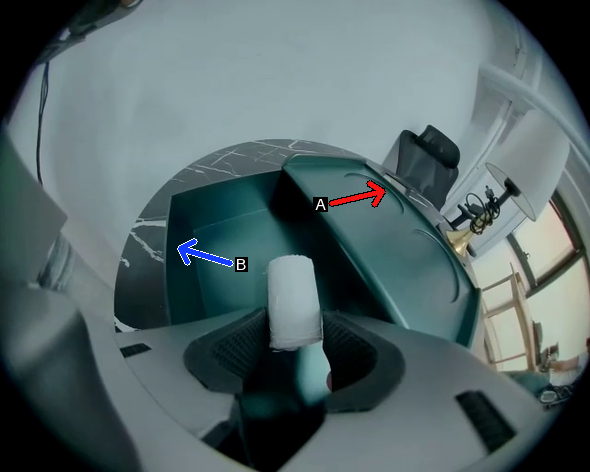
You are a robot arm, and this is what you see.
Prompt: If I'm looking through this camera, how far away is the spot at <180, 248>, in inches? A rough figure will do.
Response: 4in

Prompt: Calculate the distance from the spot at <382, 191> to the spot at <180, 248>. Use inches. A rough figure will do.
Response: 9in

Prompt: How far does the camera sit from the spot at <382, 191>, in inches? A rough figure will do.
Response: 6in

